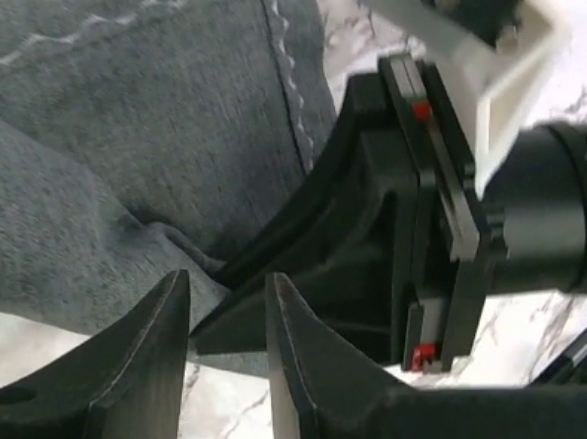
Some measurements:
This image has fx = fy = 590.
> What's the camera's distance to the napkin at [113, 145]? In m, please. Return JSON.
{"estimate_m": 0.222}
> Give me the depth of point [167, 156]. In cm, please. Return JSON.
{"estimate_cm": 23.7}
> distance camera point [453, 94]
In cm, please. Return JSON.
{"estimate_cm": 16.5}
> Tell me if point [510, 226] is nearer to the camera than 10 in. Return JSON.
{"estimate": true}
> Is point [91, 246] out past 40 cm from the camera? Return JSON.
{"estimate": false}
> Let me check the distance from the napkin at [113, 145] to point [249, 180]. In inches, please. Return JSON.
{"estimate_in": 2.6}
